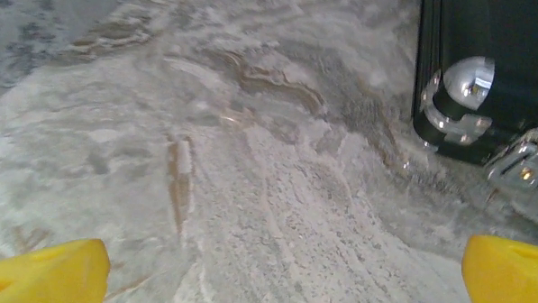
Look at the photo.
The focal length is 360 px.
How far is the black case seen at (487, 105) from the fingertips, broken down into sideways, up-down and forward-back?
0.089 m to the right, 0.013 m up and 0.074 m forward.
